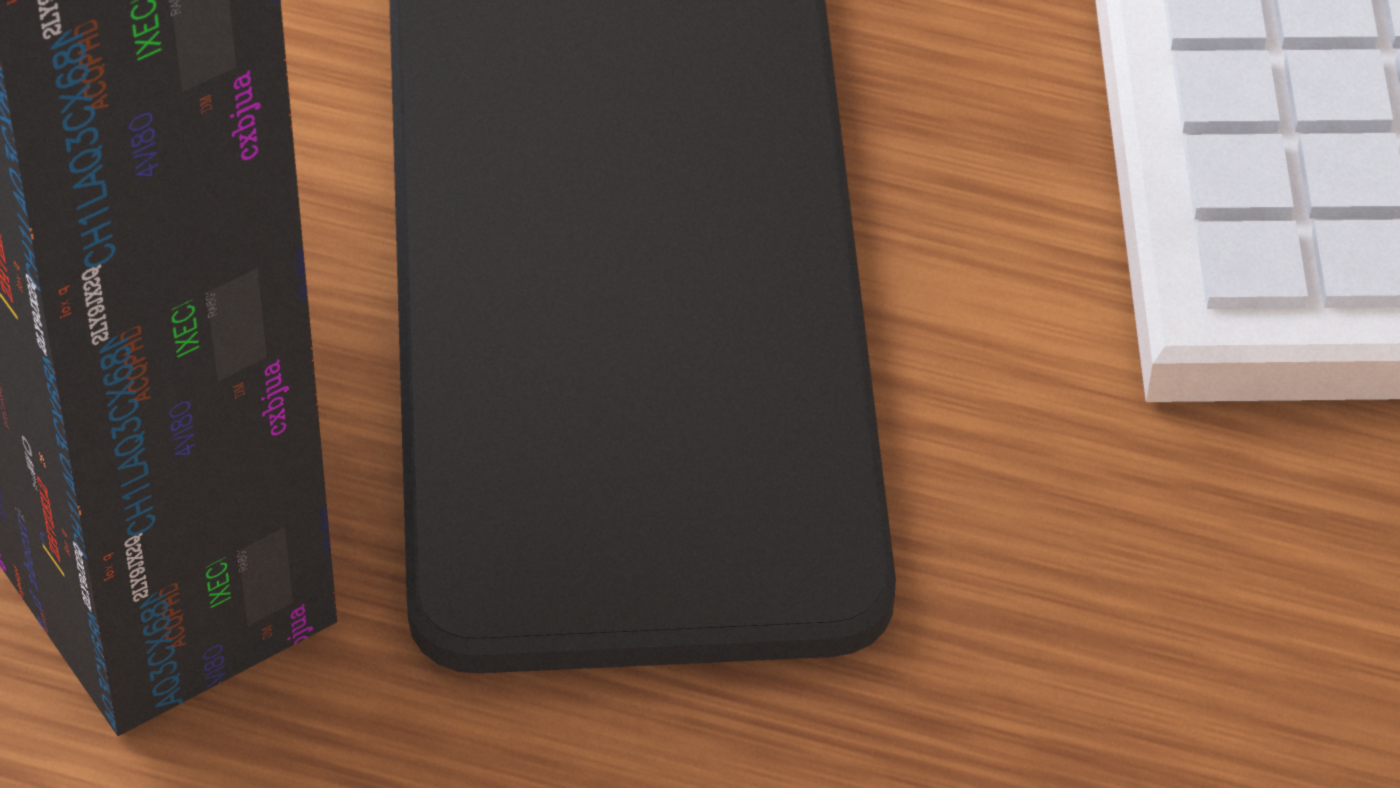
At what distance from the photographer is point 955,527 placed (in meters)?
0.634

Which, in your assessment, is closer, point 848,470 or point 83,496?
point 83,496

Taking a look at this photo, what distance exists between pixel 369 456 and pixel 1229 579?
138 mm

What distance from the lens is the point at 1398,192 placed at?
2.155ft

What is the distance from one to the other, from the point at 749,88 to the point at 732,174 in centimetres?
2.0

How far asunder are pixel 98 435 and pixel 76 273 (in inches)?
1.35

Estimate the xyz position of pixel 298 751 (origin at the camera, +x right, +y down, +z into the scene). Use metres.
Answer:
(-0.061, 0.054, 0.605)

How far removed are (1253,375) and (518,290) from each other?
0.393 ft

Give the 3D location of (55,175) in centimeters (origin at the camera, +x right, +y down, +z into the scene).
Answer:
(-8.2, -2.8, 50.8)

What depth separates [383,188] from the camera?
26.60 inches

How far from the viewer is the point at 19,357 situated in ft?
1.803

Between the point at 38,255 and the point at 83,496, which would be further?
the point at 83,496

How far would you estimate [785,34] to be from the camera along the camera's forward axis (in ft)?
2.258

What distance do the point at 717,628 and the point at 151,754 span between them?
0.289 feet

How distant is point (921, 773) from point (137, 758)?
0.119 meters

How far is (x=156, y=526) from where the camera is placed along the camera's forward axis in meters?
0.574

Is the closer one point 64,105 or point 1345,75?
point 64,105

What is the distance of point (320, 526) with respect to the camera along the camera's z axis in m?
0.598

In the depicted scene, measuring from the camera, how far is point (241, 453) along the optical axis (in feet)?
1.882

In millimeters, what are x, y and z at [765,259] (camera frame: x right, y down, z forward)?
(11, -22, 657)

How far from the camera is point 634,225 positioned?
2.168 ft

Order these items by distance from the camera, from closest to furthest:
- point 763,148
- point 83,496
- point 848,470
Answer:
point 83,496 → point 848,470 → point 763,148

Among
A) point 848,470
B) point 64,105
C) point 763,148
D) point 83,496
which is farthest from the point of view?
point 763,148
